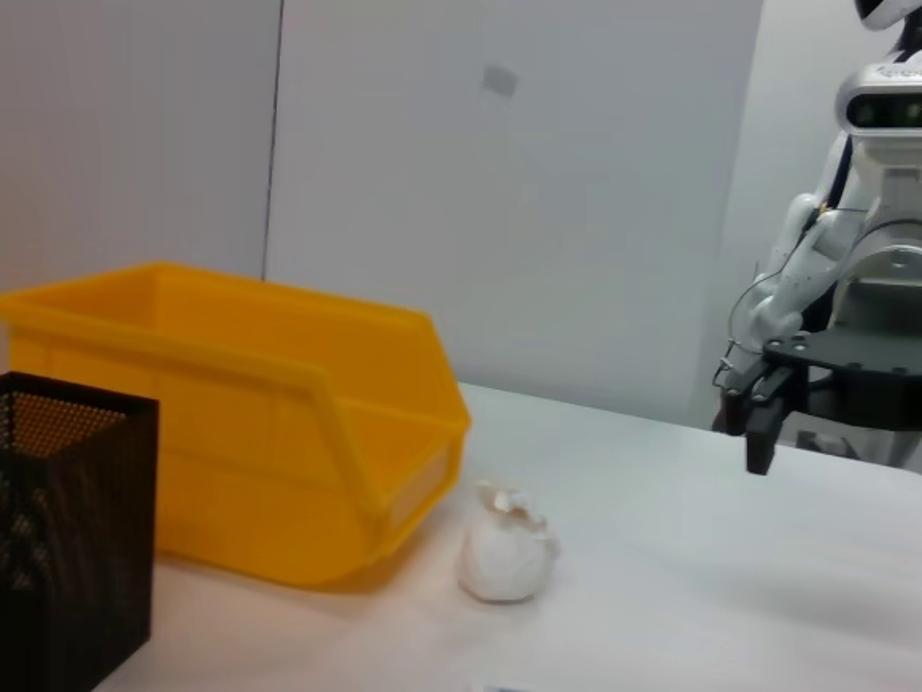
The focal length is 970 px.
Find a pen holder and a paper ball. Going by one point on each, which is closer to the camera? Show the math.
Pen holder: at (72, 533), depth ≈ 35.6 cm
Paper ball: at (506, 546), depth ≈ 49.7 cm
Compare the depths: 35.6 < 49.7
Answer: pen holder
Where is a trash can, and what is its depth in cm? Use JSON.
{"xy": [240, 423], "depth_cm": 45.2}
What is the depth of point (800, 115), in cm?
247.4
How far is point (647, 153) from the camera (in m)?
0.808
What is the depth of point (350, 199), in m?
0.856
